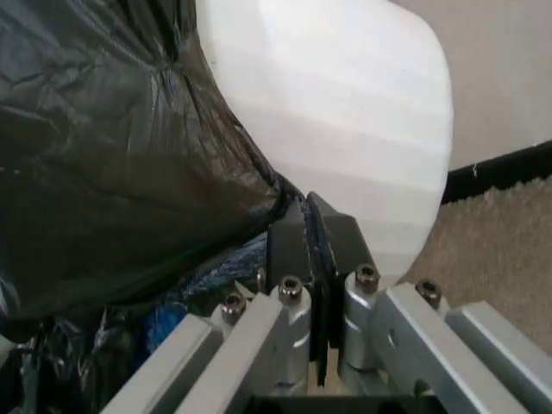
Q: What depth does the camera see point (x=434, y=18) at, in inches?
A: approximately 14.6 in
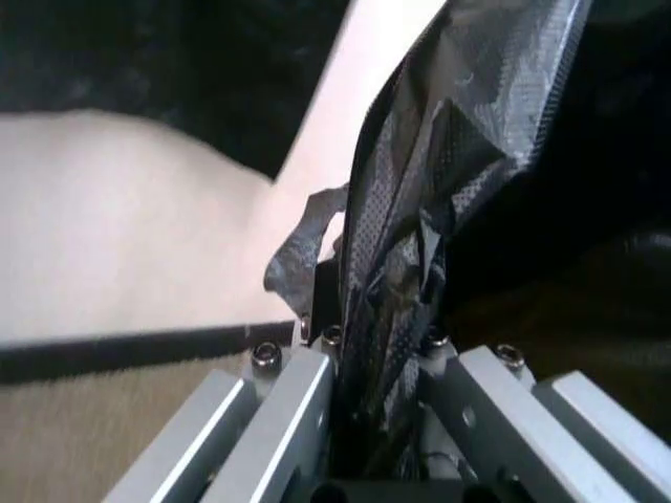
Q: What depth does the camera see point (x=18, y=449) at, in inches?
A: approximately 15.4 in
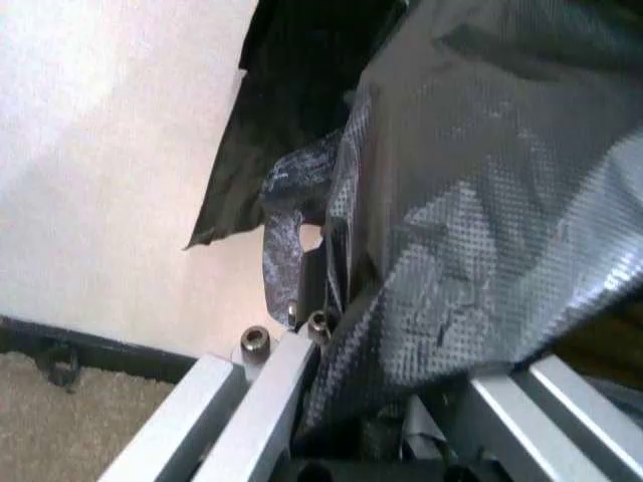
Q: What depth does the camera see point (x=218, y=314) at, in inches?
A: approximately 17.9 in
